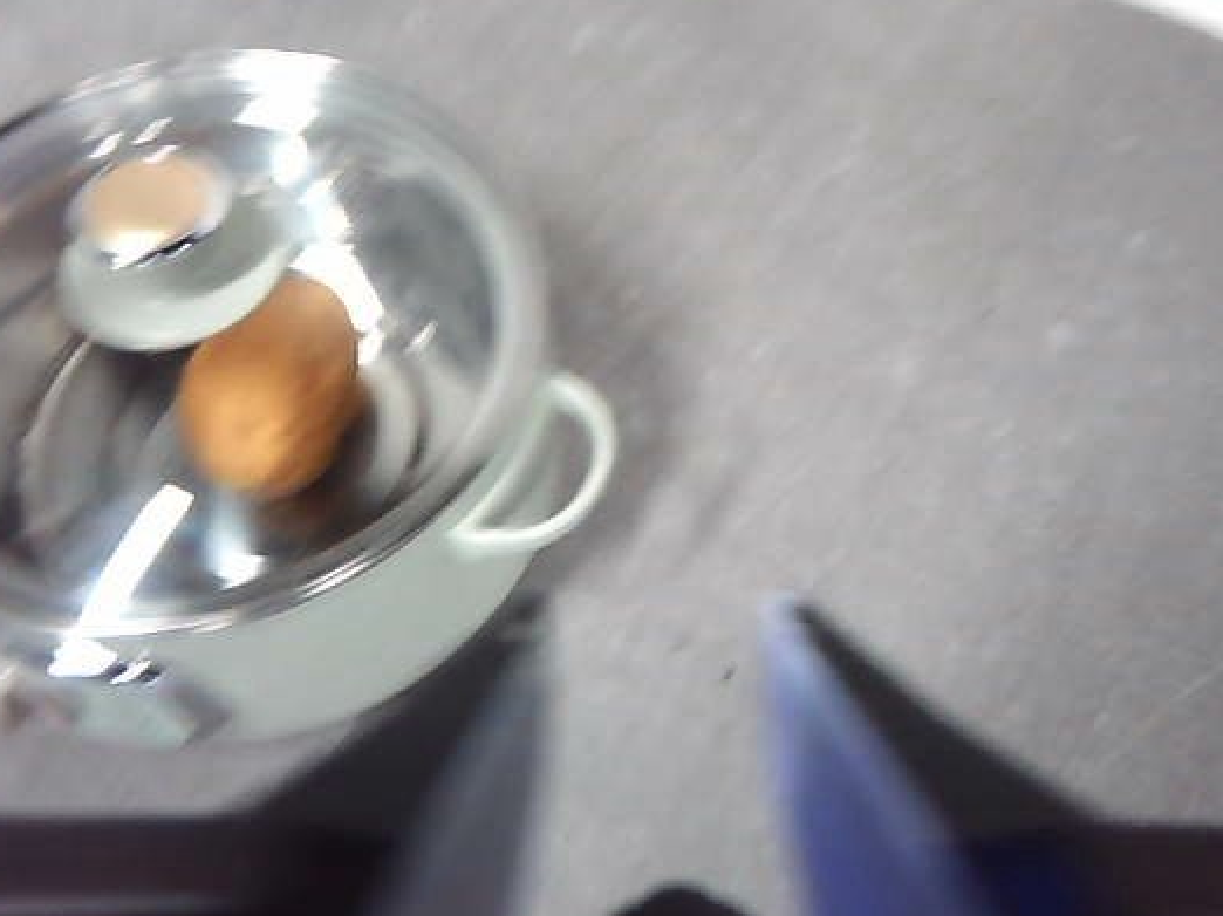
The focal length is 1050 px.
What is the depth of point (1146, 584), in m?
0.49
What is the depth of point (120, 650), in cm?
32.5
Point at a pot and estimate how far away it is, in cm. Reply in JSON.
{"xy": [340, 638], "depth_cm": 36.3}
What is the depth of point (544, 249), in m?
0.57
